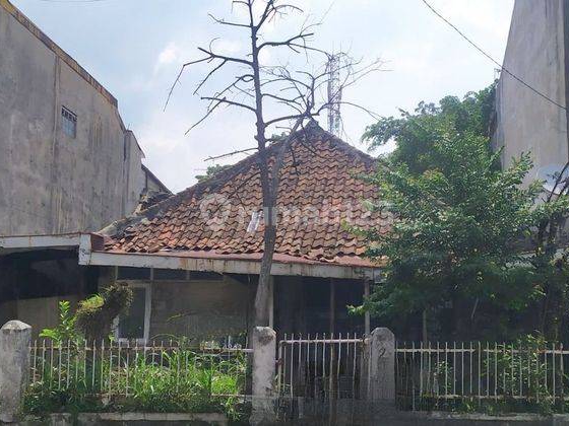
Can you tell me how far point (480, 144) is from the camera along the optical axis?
30.6 ft

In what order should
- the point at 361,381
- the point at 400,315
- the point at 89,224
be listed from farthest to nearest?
the point at 89,224 → the point at 400,315 → the point at 361,381

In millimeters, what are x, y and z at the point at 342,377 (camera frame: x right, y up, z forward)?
(725, -2049, 8629)

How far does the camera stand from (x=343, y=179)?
13115 mm

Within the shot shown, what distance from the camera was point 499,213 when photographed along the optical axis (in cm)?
884

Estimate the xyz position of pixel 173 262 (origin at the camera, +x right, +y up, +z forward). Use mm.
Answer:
(-1629, -722, 10233)

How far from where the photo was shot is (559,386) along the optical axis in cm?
834

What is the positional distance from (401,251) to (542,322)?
2.24 meters

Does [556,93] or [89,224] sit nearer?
[556,93]

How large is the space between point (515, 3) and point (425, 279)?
9.90 metres

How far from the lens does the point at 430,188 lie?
29.9 ft

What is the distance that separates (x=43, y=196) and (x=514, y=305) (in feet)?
34.6

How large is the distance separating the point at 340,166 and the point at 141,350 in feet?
20.1

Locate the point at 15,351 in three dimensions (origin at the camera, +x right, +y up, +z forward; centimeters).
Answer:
(-327, -169, 854)

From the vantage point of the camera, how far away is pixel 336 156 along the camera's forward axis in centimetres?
1389

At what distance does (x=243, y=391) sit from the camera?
28.3ft

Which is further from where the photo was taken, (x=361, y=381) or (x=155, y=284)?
(x=155, y=284)

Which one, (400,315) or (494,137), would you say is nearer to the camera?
(400,315)

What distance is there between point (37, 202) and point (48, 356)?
6900 millimetres

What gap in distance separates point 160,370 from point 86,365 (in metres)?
0.90

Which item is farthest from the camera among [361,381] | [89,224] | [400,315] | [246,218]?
[89,224]

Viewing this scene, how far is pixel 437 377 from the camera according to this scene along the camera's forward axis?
846 cm

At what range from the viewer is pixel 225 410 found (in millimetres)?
8475
